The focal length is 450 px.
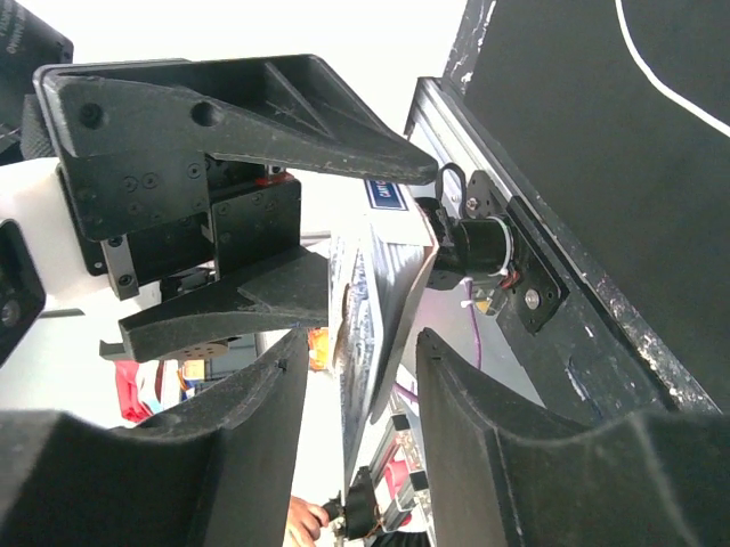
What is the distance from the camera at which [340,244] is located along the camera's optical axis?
173 mm

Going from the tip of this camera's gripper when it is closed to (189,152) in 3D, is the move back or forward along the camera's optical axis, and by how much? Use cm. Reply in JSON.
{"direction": "forward", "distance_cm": 2.1}

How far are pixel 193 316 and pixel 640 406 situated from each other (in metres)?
0.337

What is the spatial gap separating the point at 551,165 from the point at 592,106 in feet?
0.210

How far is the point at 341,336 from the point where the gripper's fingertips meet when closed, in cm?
2.0

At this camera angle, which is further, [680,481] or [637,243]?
[637,243]

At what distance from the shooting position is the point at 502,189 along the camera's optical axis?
493mm

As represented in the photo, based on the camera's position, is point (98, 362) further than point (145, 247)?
Yes

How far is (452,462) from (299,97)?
0.137 m

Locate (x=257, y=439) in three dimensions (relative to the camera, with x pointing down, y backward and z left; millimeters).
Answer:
(28, -77, 19)

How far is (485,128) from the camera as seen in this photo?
1.678ft

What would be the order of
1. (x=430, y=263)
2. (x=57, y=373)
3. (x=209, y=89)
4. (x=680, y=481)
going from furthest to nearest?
(x=57, y=373) → (x=209, y=89) → (x=430, y=263) → (x=680, y=481)

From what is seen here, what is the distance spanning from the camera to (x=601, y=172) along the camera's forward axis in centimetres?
35.8

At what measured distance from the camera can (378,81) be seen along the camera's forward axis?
2.115ft

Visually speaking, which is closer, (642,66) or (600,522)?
(600,522)

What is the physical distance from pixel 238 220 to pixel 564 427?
6.56 inches

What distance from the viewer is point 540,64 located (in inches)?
16.42

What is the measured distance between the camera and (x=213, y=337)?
0.667ft

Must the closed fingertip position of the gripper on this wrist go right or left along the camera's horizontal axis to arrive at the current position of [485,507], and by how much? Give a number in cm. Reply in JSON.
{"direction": "right", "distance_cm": 1.9}

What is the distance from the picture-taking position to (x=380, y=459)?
93.9 cm

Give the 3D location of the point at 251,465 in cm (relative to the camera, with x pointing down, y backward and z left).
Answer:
(3.1, -7.4, 1.9)

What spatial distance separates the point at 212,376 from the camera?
246.7 cm

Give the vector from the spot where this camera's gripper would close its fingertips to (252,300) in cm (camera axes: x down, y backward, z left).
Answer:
(-1.0, -5.3, 5.0)

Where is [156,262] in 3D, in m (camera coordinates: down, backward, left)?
(-0.007, -0.192, 0.090)

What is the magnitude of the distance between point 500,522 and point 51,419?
5.6 centimetres

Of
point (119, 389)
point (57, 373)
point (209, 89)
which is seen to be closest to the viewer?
point (209, 89)

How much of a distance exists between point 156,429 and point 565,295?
1.338ft
